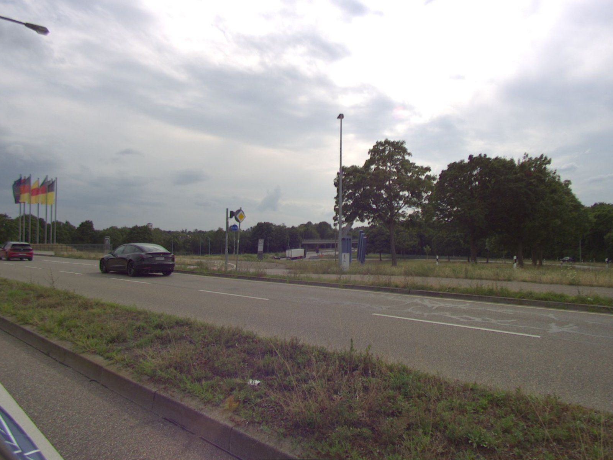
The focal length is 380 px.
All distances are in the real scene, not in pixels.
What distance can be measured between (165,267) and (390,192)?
72.1ft

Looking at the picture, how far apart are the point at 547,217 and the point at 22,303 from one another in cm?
4923

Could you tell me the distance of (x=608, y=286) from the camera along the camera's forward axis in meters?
12.2

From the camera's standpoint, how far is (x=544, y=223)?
45.5 m

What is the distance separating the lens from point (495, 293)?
415 inches

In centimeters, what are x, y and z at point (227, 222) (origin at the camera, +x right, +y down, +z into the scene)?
(-460, -41, 2204)

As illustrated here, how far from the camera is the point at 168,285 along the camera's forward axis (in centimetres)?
1302

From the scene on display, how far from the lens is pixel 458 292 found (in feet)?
36.2

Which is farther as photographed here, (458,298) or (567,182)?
(567,182)

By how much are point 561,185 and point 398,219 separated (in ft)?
72.5

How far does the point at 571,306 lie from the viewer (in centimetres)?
930

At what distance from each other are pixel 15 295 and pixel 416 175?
26905mm

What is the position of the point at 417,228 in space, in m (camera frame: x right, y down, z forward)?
(10.22, -0.12, 35.24)

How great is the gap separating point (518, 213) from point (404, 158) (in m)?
13.5

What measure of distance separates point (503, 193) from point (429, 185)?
29.9 ft

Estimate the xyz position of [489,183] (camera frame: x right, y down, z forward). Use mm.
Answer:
(19051, -4679, 40020)

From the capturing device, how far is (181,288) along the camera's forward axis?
41.5ft

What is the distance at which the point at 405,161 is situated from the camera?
33.2m

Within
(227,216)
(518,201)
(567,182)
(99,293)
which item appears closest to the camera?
(99,293)

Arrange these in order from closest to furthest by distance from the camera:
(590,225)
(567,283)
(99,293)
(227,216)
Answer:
(99,293)
(567,283)
(227,216)
(590,225)

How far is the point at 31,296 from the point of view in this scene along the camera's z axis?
8.15m

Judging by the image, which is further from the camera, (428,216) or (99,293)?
(428,216)

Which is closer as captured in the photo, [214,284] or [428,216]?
[214,284]
